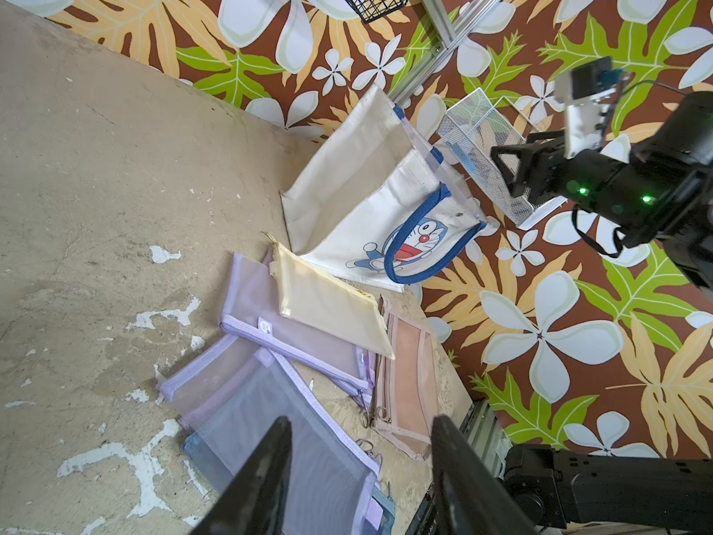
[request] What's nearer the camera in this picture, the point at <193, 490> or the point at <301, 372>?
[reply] the point at <193, 490>
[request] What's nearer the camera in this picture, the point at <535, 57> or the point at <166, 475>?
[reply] the point at <166, 475>
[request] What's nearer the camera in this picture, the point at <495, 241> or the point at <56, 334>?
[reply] the point at <56, 334>
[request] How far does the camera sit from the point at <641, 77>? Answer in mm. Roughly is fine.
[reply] approx. 541 mm
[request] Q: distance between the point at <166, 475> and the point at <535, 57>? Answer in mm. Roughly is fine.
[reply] approx. 883 mm
